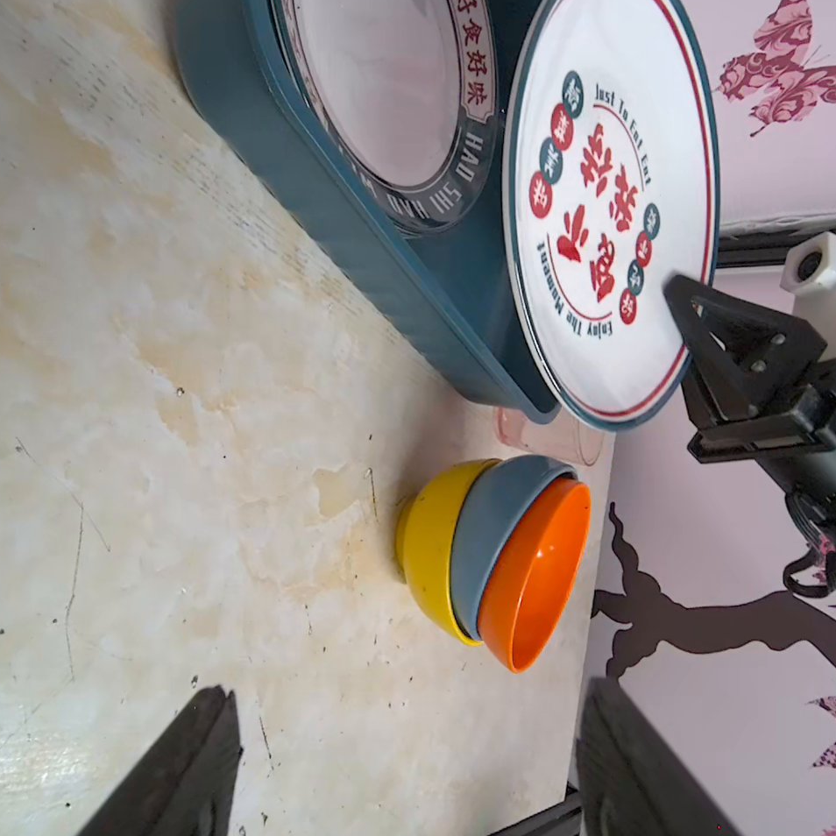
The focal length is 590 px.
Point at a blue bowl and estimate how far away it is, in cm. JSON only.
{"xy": [513, 483], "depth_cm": 34.2}
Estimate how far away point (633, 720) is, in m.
0.082
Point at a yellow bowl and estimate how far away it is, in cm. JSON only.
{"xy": [425, 527], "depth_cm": 36.2}
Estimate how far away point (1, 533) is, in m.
0.203
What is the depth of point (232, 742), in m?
0.097
